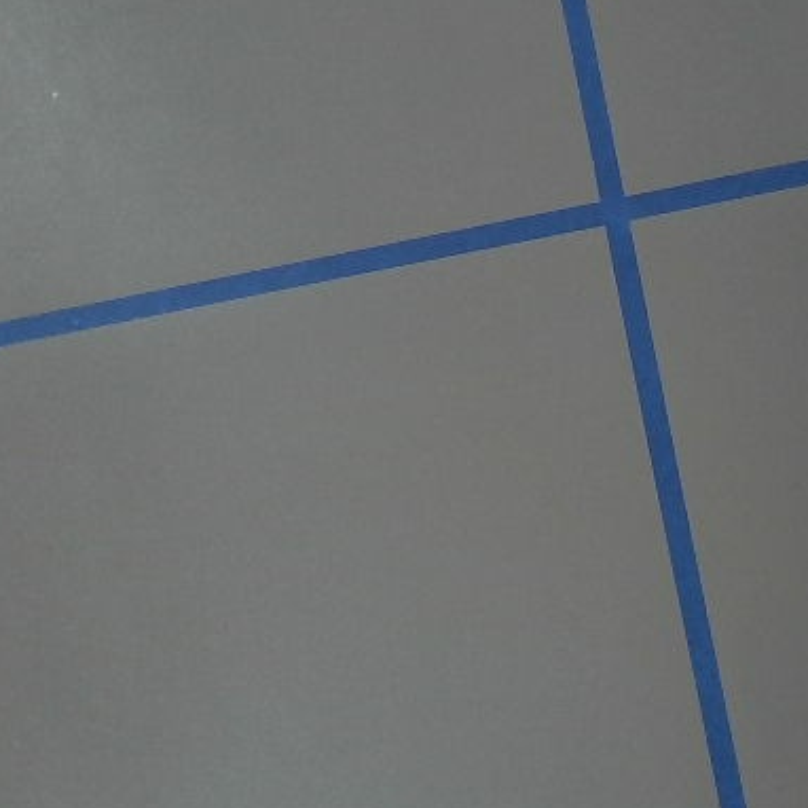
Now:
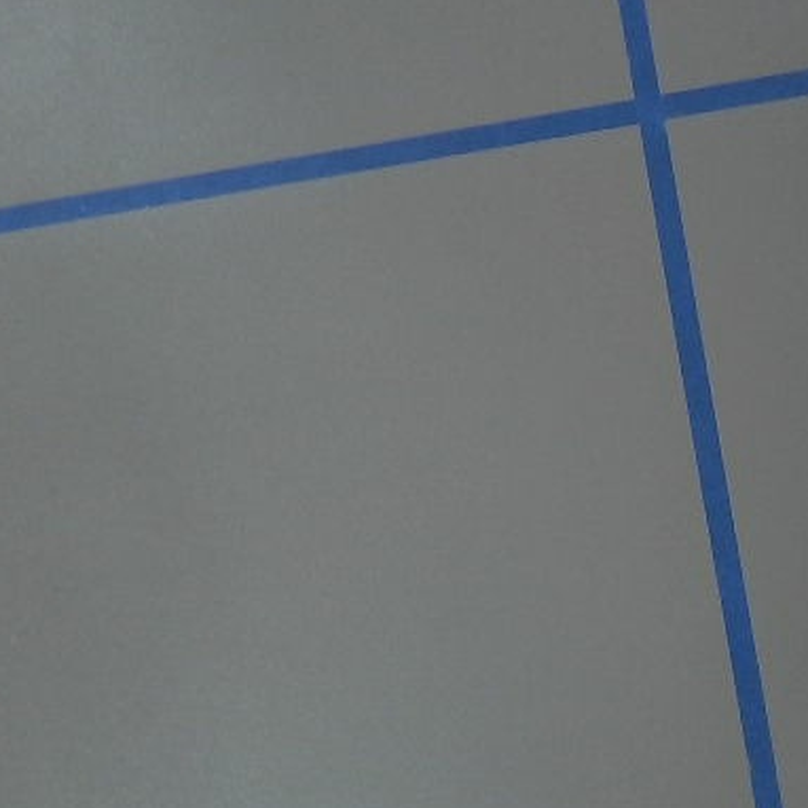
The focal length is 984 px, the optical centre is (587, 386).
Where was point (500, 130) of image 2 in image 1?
[472, 234]
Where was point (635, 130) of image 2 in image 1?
[601, 230]
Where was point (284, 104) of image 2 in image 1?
[266, 215]
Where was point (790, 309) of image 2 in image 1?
[755, 399]
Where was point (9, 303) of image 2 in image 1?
[6, 413]
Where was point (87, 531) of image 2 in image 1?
[85, 632]
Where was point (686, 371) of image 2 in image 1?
[658, 461]
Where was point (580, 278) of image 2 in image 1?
[553, 374]
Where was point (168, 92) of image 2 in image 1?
[154, 206]
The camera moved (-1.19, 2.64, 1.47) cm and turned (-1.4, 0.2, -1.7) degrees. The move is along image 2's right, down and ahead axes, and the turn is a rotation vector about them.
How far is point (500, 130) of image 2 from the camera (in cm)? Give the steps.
In image 1: (472, 234)
Lens distortion: small
With the camera's turn undone = (472, 234) rotated by (1.4, -0.2, 1.7) degrees = (473, 206)
Shift in y = 206 - 130 = 76 px
Pixels from centre = 206 - 386 = -180 px
Depth = (focal length · move down - pixels from centre · move ahead) / shift = (984 · 2.64 - (-180) · 1.47) / 76 = (2597.76 - (-264.6)) / 76 = 2862.36 / 76 = 37.7 cm
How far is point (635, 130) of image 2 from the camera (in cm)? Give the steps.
In image 1: (601, 230)
Lens distortion: small
With the camera's turn undone = (601, 230) rotated by (1.4, -0.2, 1.7) degrees = (603, 206)
Shift in y = 206 - 130 = 76 px
Pixels from centre = 206 - 386 = -180 px
Depth = (focal length · move down - pixels from centre · move ahead) / shift = (984 · 2.64 - (-180) · 1.47) / 76 = (2597.76 - (-264.6)) / 76 = 2862.36 / 76 = 37.7 cm
